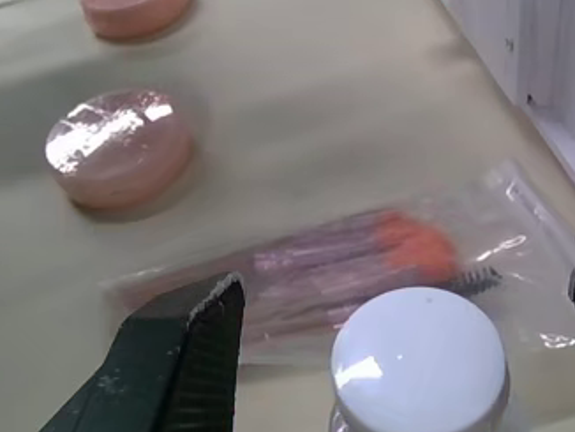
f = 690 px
Question: How do the point at (170,268) and the point at (567,2) compare, which is closer to the camera? Use a full sentence.
Answer: Comparing how far the point at (170,268) and the point at (567,2) are from the camera, the nearer is the point at (567,2).

Question: Am I right that the point at (450,212) is closer to the camera than the point at (468,323), or not?
Answer: no

Question: What's the z-distance of the point at (228,159) from the camera? Use a full sentence.
Answer: From the viewpoint of this photo, the point at (228,159) is 0.27 m away.

Question: How far is the point at (164,221) from me, looking through this camera? Use a full sentence.
Answer: The range from the camera to the point at (164,221) is 0.26 m.

Question: Distance, the point at (567,2) to the point at (228,159)? Reply in plain English.
Answer: Straight-line distance, the point at (567,2) to the point at (228,159): 0.13 m.

Question: The point at (365,16) is how far from the camera? Use a full sentence.
Answer: The point at (365,16) appears at a camera distance of 0.32 m.

Question: How long would a straight line from the point at (365,16) to the point at (170,268) be? Use a full sentence.
Answer: Measured point to point, the point at (365,16) and the point at (170,268) are 0.15 m apart.

